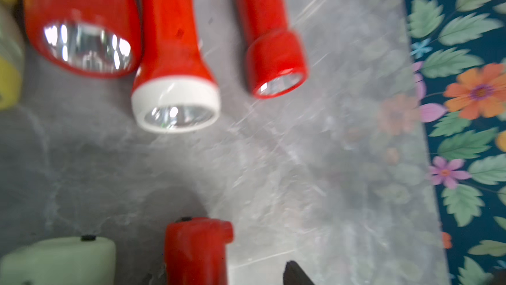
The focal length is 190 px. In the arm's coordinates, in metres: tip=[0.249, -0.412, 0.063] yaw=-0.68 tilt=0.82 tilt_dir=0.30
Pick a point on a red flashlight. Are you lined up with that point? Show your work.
Red flashlight: pixel (195, 257)
Going straight down, the gripper lands at: (226, 268)
Offset right in the picture ≈ -0.016 m
Offset up in the picture ≈ 0.007 m
Picture right, in the arm's axes = (cos(yaw), sin(yaw)) = (cos(-0.68), sin(-0.68)) = (0.778, -0.629)
Picture up, in the arm's axes = (-sin(yaw), cos(yaw)) = (0.629, 0.778)
Move = offset right × picture right + offset up × picture up = -0.016 × (0.778, -0.629) + 0.007 × (0.629, 0.778) = (-0.008, 0.016) m
New position = tip + move = (0.249, -0.412) + (-0.008, 0.016) = (0.241, -0.396) m
Distance to move = √((-0.008)² + 0.016²) = 0.018 m
Lined up (within 0.02 m)? 0.018 < 0.02, so yes
